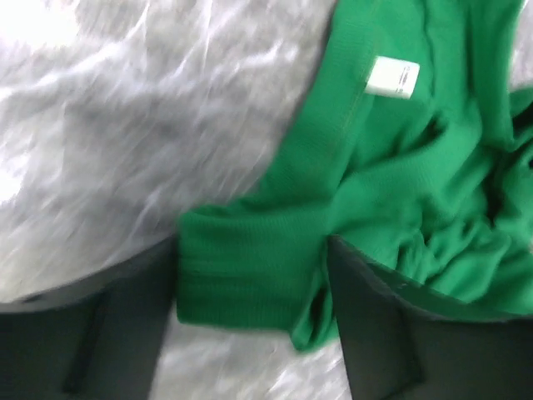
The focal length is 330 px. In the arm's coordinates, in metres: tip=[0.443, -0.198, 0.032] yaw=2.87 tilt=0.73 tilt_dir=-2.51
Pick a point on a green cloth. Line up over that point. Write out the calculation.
Green cloth: at (420, 179)
Spot straight below the gripper: (252, 240)
Gap right in the picture ~ 0.087 m
Gap up in the picture ~ 0.023 m
Picture right, in the arm's axes = (cos(yaw), sin(yaw)) = (cos(2.87), sin(2.87)) = (-0.963, 0.268)
Picture up, in the arm's axes = (-sin(yaw), cos(yaw)) = (-0.268, -0.963)
Move = gap right * picture right + gap up * picture up = 0.087 * (-0.963, 0.268) + 0.023 * (-0.268, -0.963) = (-0.090, 0.001) m
New position = tip + move = (0.443, -0.198) + (-0.090, 0.001) = (0.353, -0.197) m
Distance to move = sqrt((-0.090)**2 + 0.001**2) = 0.090 m
Already lined up (within 0.02 m)? 0.090 >= 0.02, so no
